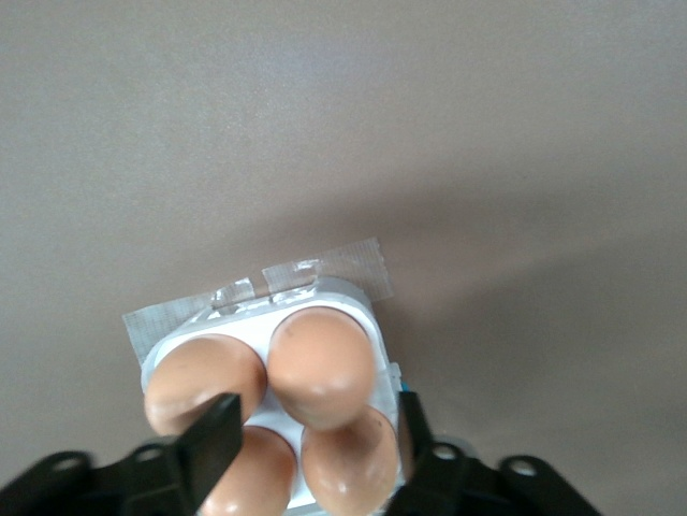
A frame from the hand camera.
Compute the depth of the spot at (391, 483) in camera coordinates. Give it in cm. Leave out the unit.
16.9
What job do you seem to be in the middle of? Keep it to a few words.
Handling eggs in a tray
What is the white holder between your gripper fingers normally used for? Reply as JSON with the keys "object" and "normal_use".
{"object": "white tray", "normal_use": "holding eggs"}
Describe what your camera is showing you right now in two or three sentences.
Two black gripper fingers reach in from the bottom of the view, on either side of a white tray holding brown eggs. Strips of translucent tape run along the tray's far edge. The surface around it is plain and greyish-beige, with a soft shadow falling to the right.
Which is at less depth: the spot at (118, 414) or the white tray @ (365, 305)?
white tray @ (365, 305)
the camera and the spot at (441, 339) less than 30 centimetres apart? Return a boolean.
true
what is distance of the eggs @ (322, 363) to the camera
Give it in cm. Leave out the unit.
15.5
